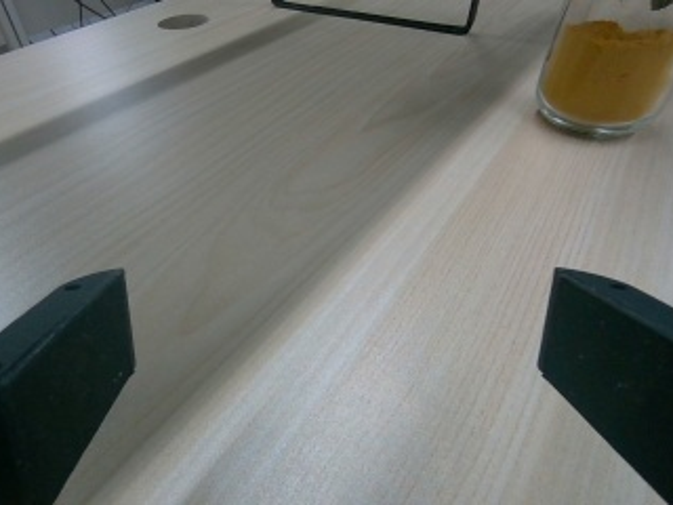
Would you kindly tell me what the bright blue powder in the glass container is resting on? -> The powder is yellow-orange, not blue; its container rests on the wood-grain surface.
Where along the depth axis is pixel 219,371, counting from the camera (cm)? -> 16.0 cm
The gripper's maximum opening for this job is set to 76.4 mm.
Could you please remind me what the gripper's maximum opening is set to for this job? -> The gripper's maximum opening is set to 76.4 mm.
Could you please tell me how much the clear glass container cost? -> The photo can't show its price.
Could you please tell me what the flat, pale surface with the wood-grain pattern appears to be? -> A tabletop
